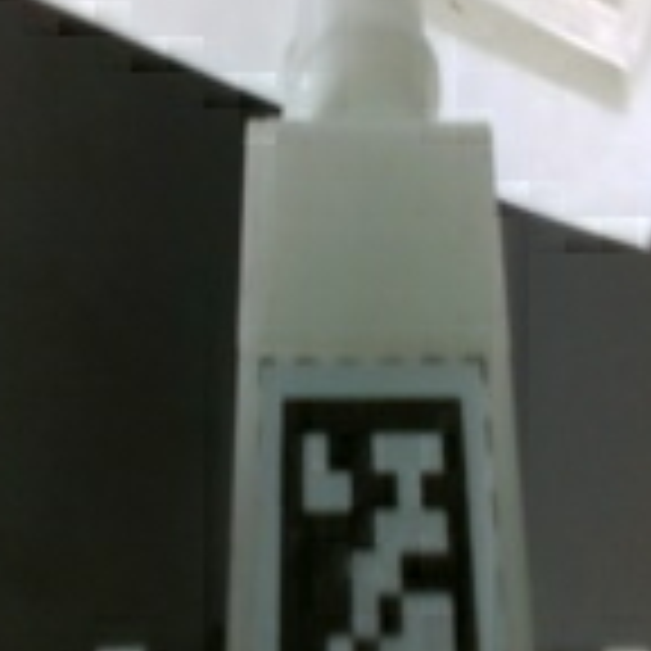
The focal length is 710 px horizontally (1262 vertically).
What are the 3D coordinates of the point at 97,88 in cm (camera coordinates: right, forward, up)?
(-5.9, 18.4, 3.4)

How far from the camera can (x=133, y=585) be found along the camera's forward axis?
296 mm

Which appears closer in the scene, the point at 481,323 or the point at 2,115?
the point at 481,323

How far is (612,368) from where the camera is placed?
0.765 feet

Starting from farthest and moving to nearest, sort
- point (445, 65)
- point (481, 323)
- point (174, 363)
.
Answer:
point (174, 363)
point (445, 65)
point (481, 323)

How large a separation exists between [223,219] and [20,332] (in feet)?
0.240

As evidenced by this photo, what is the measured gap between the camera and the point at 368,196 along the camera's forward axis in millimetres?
80

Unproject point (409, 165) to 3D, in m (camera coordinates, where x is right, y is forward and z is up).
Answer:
(0.010, 0.081, 0.010)

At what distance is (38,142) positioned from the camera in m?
0.192

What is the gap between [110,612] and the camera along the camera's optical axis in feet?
1.005

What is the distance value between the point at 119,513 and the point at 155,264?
0.083m

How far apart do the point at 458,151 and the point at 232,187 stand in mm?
125

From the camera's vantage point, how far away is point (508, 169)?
15.9 centimetres

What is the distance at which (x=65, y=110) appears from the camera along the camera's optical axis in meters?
0.187

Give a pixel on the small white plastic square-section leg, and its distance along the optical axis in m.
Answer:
(382, 363), 0.075 m

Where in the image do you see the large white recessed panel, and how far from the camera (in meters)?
(485, 2), 0.142 meters

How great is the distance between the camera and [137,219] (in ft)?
0.670

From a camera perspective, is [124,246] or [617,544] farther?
[617,544]
